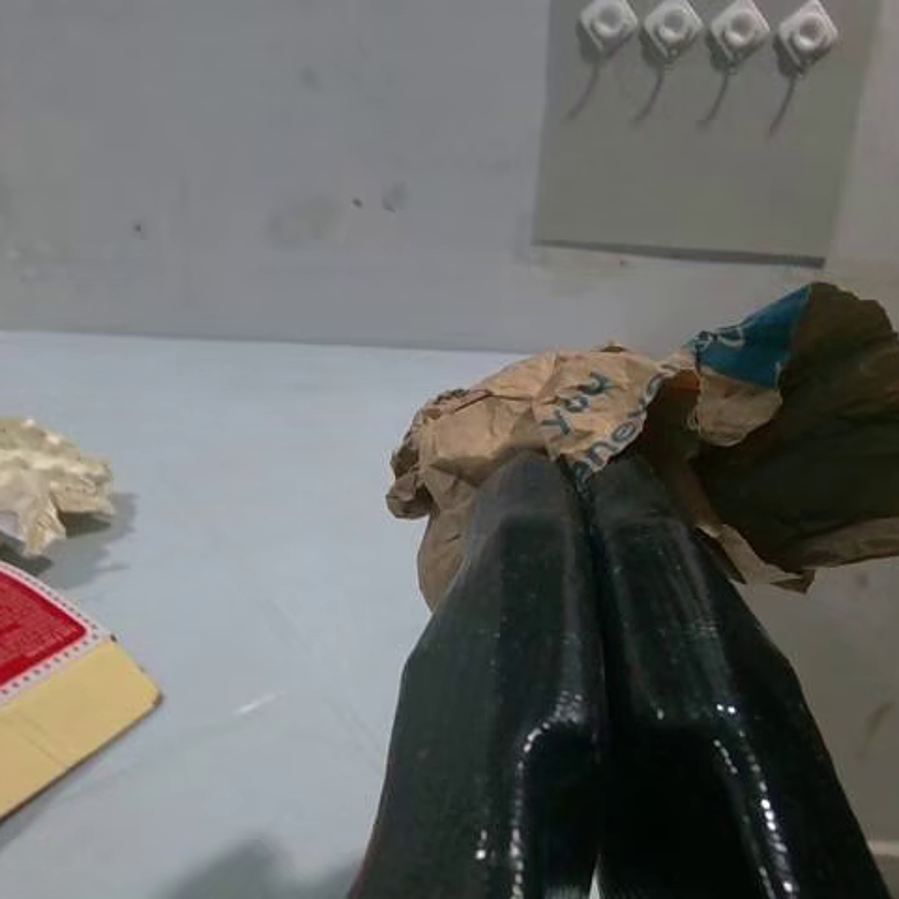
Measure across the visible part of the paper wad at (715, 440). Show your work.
True span ~ 3.8 cm
Edges: (690, 341), (753, 582)
Span in the image = sqrt((753 - 690)**2 + (582 - 341)**2) = 249 px
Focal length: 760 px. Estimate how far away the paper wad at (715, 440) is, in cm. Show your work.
Depth = focal length * true span / span in the image = 760 * 3.8 / 249 = 11.6 cm
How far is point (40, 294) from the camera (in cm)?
88.7
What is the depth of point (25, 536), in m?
0.340
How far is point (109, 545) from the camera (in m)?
0.386
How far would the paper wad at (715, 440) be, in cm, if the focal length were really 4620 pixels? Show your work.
Depth = focal length * true span / span in the image = 4620 * 3.8 / 249 = 70.5 cm
